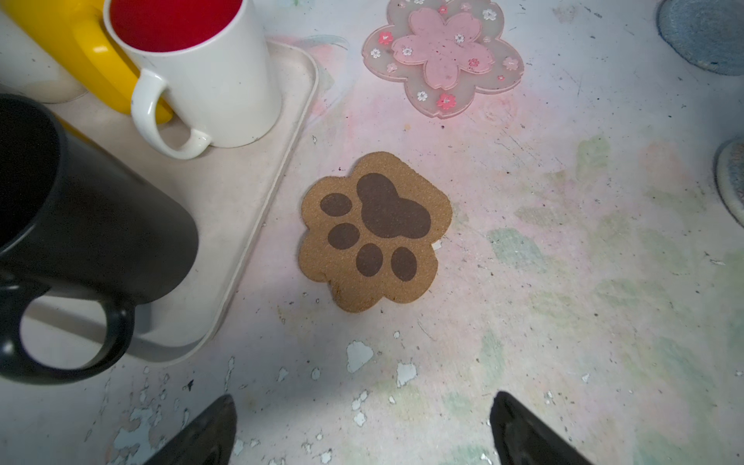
### Lining up with the tray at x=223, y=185 — what's the left/right and up/down move for the gripper? Tell me briefly.
Shift it 11.6 centimetres left and 3.4 centimetres up.

### Along the approach direction, how far must the gripper still advance to reach the black mug? Tell me briefly.
Roughly 5.3 centimetres ahead of the tips.

### Gripper-to-paw-print coaster at x=376, y=215 alignment offset, please. Tell me briefly.
The offset is 1.0 centimetres right and 1.4 centimetres up.

### Estimate how much forward motion is left before the fingertips draw even with the paw-print coaster at x=376, y=215. Tell me briefly.
I'd say 13.8 centimetres.

